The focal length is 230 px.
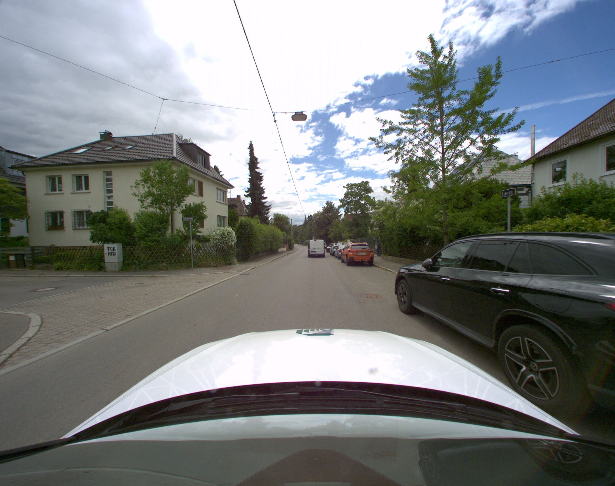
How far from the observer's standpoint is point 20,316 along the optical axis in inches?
209

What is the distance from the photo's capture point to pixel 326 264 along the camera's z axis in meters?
16.9

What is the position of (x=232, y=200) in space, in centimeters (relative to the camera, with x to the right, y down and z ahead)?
(-1680, -847, 4857)

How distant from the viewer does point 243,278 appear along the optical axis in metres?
11.1

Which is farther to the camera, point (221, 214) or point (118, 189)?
point (221, 214)

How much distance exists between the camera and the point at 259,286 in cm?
847

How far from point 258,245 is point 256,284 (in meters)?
12.4

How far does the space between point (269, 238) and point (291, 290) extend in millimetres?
19362

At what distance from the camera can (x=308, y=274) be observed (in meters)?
11.4

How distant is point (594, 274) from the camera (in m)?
1.89

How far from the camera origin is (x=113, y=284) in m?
9.36

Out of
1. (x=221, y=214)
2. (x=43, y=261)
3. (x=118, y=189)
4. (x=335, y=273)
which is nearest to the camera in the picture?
(x=335, y=273)

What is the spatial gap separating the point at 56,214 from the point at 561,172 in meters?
37.1

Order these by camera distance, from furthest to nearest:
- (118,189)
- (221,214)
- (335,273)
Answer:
(221,214) → (118,189) → (335,273)

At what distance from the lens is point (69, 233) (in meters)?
17.5

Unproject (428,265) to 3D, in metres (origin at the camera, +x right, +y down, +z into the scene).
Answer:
(2.07, 0.42, 4.10)

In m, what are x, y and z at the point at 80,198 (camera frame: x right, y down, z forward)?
(-17.34, -3.15, 17.28)

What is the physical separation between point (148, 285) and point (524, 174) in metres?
32.1

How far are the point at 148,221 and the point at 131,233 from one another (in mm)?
1402

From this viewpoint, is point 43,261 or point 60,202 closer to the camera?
point 43,261

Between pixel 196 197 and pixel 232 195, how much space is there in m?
31.0

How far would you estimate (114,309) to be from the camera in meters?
5.80

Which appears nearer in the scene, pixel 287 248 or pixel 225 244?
pixel 225 244
